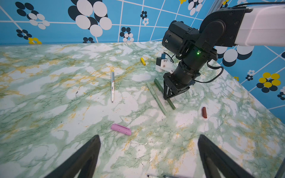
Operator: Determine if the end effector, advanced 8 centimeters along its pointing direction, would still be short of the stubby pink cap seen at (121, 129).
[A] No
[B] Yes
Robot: B
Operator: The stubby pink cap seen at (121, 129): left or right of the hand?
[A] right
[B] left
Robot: B
